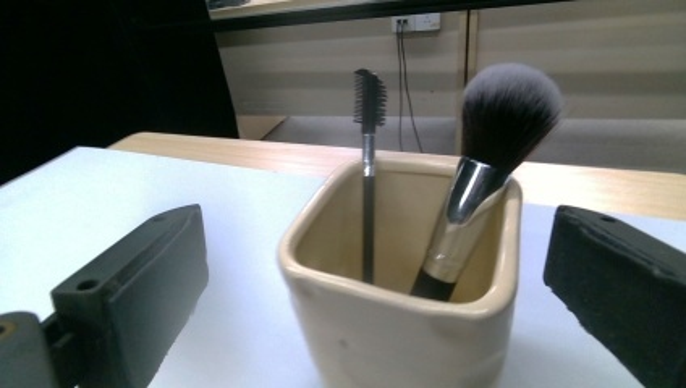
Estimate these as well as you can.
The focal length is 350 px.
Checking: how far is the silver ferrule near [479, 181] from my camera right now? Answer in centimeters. around 13.5 centimeters
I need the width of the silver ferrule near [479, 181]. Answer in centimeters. around 1.7 centimeters
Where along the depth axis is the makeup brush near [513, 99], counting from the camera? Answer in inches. around 4.8 inches
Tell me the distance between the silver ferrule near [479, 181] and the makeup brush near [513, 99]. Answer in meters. around 0.032 meters
